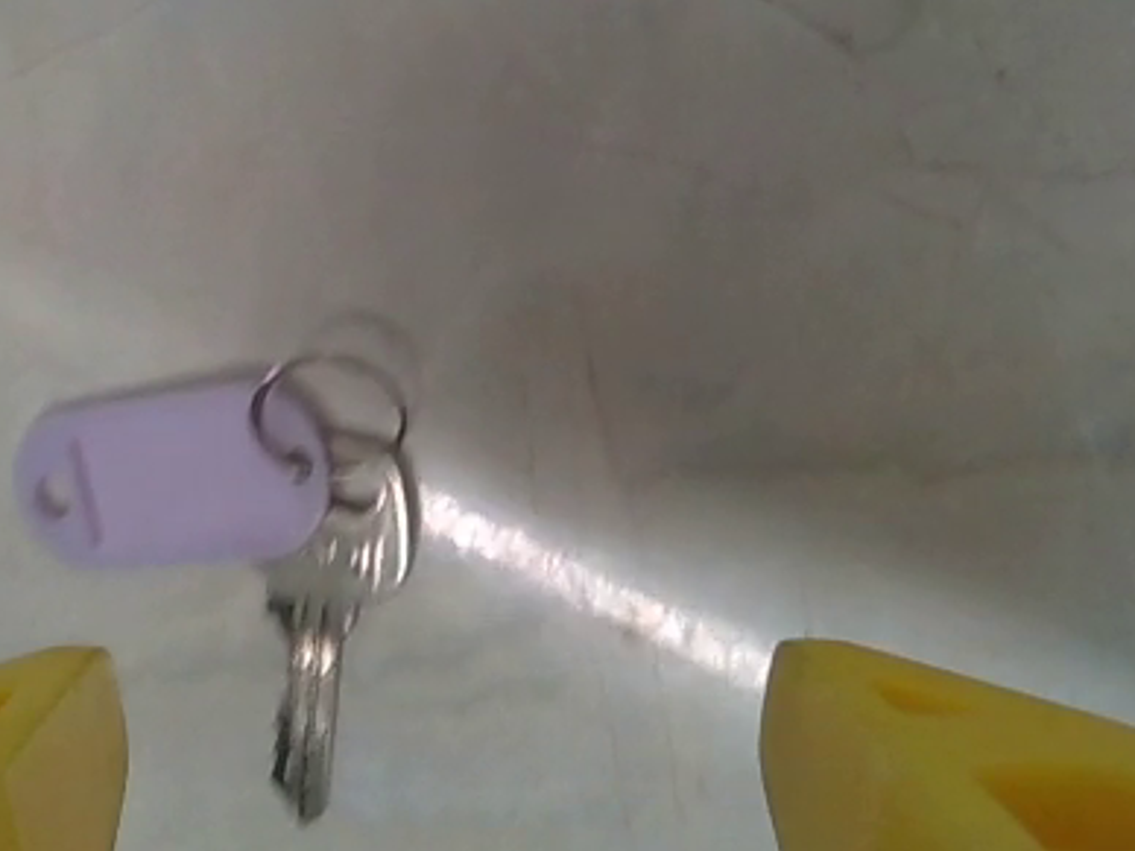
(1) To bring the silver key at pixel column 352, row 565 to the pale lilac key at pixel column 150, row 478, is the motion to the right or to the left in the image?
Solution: left
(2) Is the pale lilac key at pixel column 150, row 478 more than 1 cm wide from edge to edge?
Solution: yes
